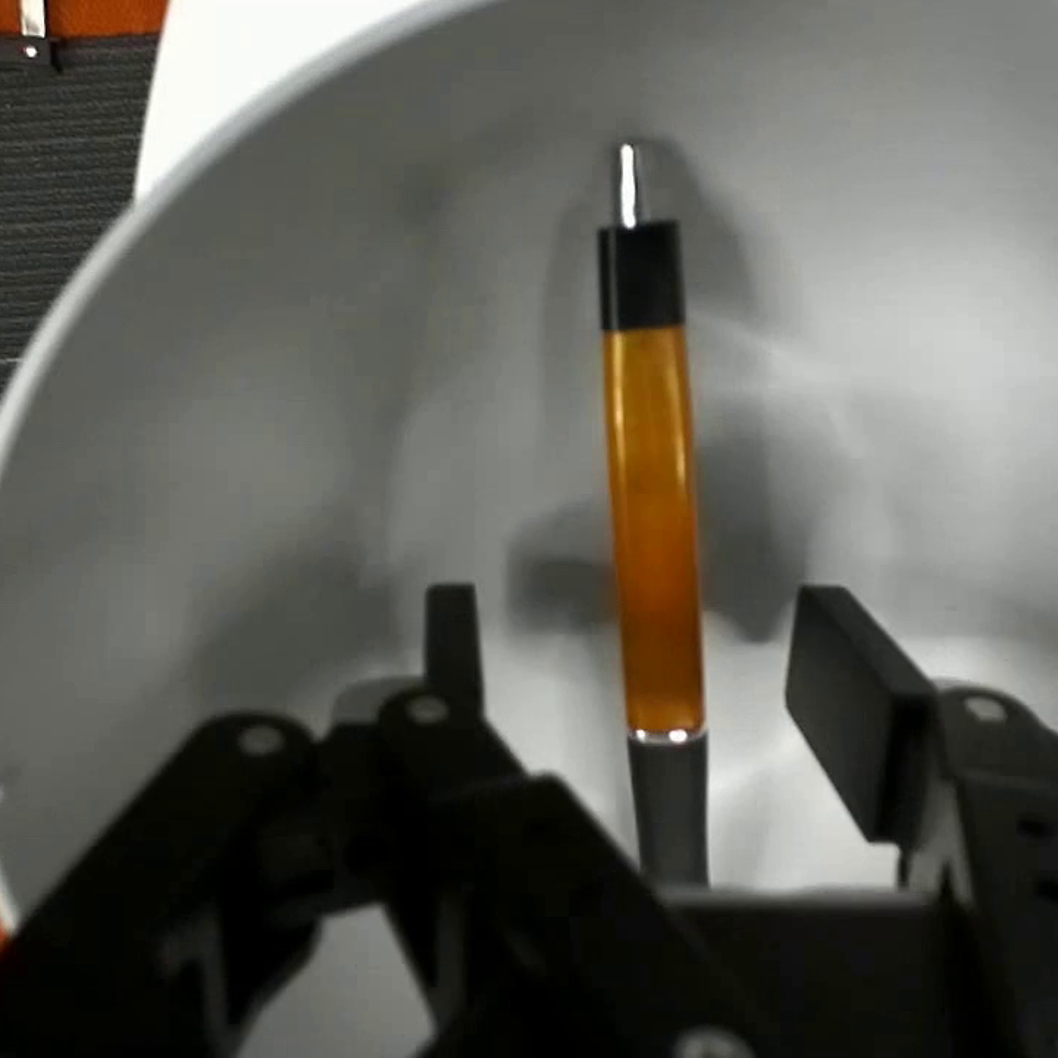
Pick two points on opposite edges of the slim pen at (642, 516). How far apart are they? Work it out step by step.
Real span ≈ 1.2 cm
Edge pixels: (611, 518), (695, 513)
Apparent span = √((695 − 611)² + (518 − 513)²) = 84 px
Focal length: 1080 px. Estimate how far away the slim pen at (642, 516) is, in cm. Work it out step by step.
Depth = focal length × real span ÷ apparent span = 1080 × 1.2 ÷ 84 = 15.4 cm
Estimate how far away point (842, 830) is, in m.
0.185
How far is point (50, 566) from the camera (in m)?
0.124
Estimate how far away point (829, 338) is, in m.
0.165
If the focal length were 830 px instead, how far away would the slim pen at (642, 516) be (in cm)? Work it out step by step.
Depth = focal length × real span ÷ apparent span = 830 × 1.2 ÷ 84 = 11.9 cm
